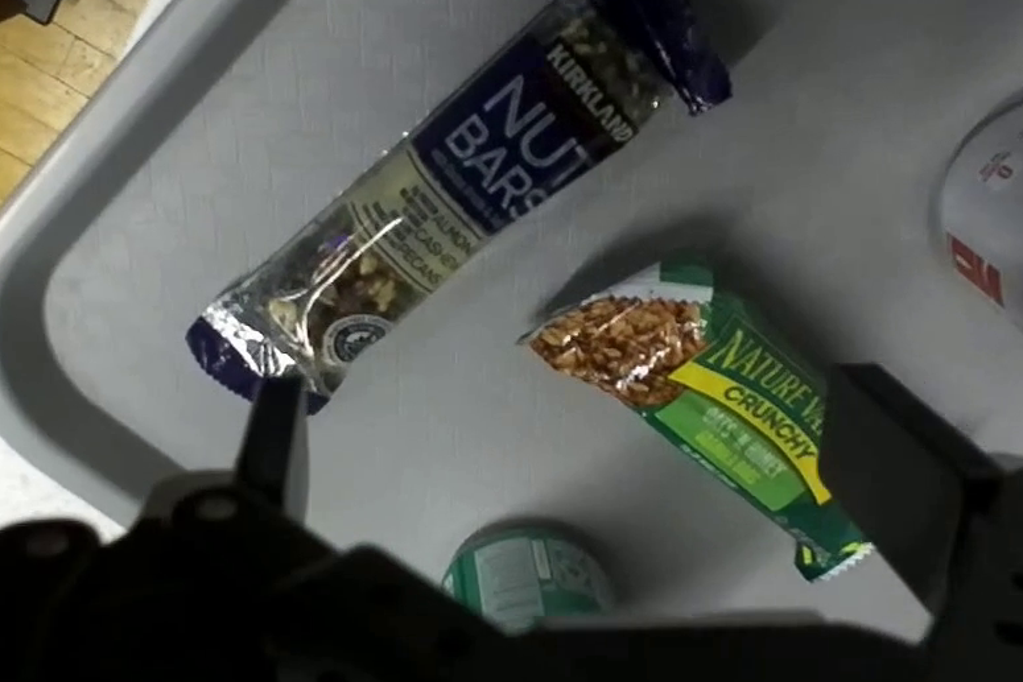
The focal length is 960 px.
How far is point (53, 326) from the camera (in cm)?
28.2
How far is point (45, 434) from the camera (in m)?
0.283
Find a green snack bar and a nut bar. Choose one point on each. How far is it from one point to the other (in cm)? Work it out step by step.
Green snack bar: at (665, 341), depth: about 25.7 cm
Nut bar: at (553, 103), depth: about 23.0 cm
Difference across the image: about 6.8 cm
Depth difference = 25.7 - 23.0 = 2.7 cm
Straight-line distance = sqrt(difference across the image^2 + depth difference^2) = sqrt(6.8^2 + 2.7^2) = 7.3 cm
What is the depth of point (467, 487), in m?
0.307
